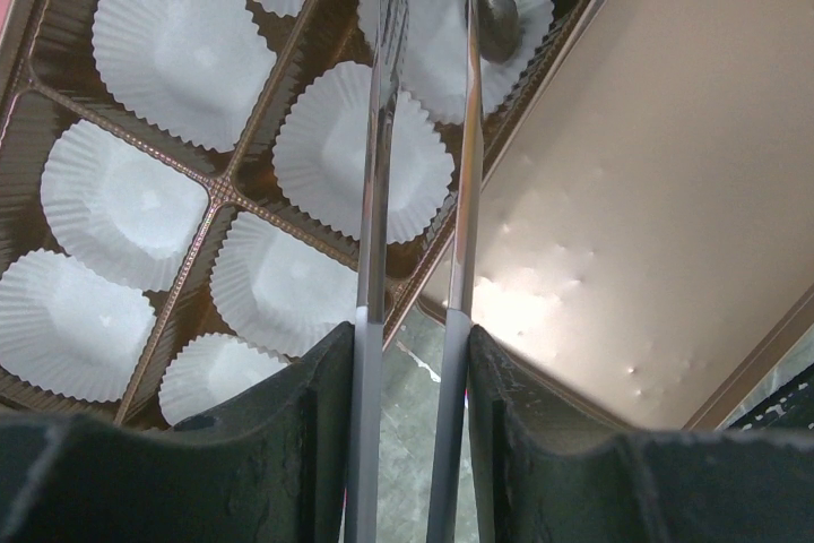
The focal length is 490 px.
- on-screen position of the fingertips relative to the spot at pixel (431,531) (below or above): Above.
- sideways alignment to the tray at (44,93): Left by 16 centimeters.
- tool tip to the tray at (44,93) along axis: 11 centimeters.
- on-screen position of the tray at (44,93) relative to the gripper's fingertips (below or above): Above.
